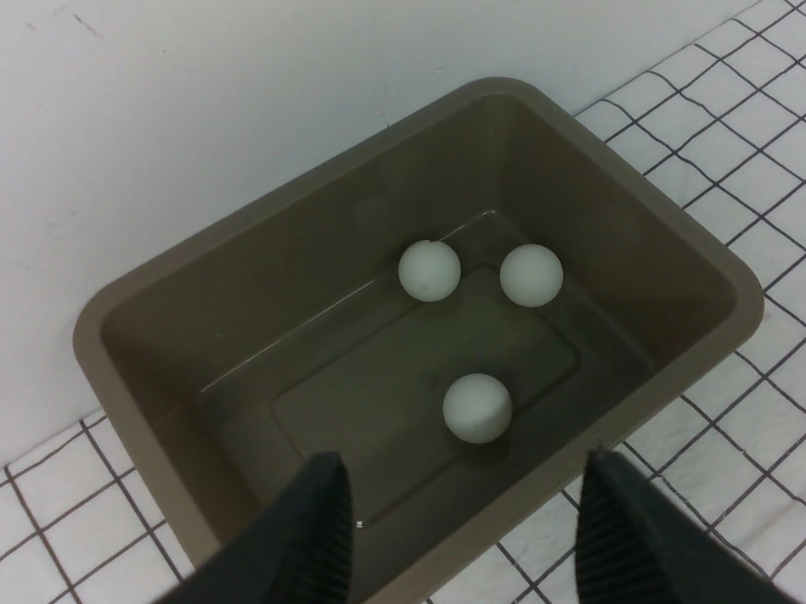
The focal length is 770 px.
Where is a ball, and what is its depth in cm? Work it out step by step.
Location: (475, 399)
Edge pixels: (477, 373), (477, 443)
Apparent size = 443 - 373 = 70 px
Real size ≈ 4.0 cm
Distance = focal length · real size / apparent size = 770 · 4.0 / 70 = 44.0 cm
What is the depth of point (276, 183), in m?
0.445
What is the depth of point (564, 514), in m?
0.429
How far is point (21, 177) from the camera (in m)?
0.340
